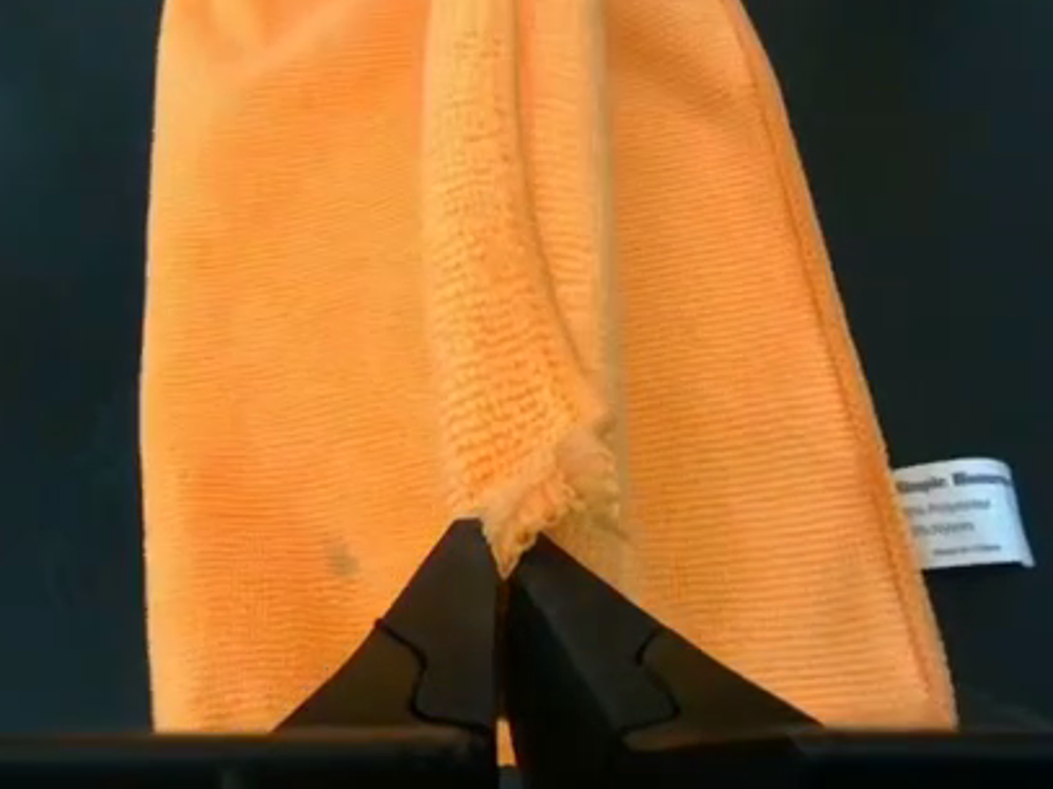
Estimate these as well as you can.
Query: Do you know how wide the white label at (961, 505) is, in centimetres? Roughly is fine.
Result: 2 cm
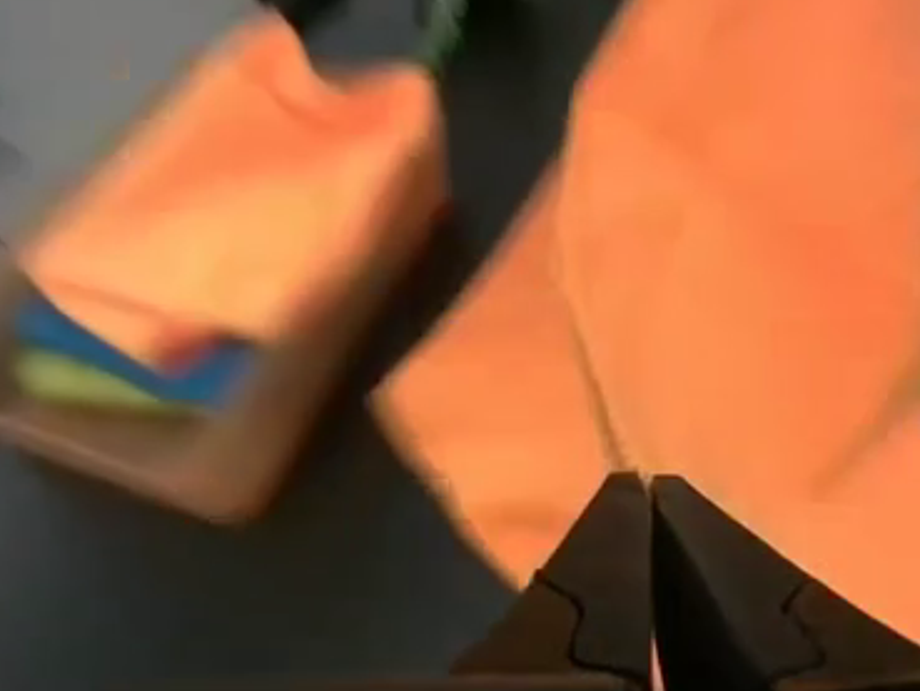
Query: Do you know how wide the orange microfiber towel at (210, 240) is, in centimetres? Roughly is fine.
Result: 20 cm
